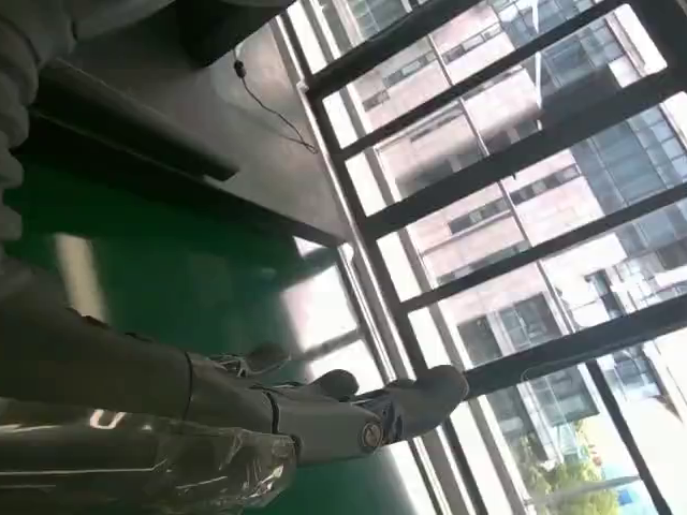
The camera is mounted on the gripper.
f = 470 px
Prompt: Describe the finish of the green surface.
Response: Smooth and glossy, with bright reflections

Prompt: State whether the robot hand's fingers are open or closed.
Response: Open, with fingers extended

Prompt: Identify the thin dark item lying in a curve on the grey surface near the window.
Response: It looks like a thin cable or cord.

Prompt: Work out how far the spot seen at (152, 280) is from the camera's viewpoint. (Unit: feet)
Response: 1.5 feet

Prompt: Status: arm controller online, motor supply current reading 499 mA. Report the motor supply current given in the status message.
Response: The motor supply current is 499 mA.

